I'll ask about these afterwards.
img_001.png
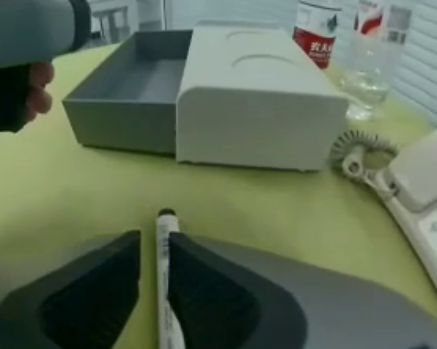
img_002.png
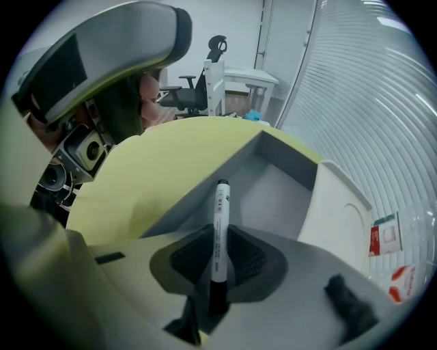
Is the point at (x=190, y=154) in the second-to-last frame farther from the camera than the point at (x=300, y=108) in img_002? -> no
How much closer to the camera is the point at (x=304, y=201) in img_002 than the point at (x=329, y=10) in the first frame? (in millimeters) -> 120mm
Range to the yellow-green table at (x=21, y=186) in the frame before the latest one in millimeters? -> 186mm
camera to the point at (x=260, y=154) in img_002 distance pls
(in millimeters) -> 203mm
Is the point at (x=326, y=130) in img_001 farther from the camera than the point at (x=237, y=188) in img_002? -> yes
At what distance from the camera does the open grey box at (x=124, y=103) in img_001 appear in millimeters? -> 186mm
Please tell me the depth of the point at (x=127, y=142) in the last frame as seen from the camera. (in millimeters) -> 240mm
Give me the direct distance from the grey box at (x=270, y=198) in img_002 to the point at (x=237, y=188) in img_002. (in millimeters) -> 57mm
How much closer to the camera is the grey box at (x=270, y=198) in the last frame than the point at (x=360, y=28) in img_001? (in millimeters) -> 95mm
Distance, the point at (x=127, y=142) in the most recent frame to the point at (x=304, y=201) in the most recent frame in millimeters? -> 464mm
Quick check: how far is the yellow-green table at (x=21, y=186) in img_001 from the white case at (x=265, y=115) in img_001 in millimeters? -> 238mm
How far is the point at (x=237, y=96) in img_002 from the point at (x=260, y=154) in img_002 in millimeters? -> 2837mm
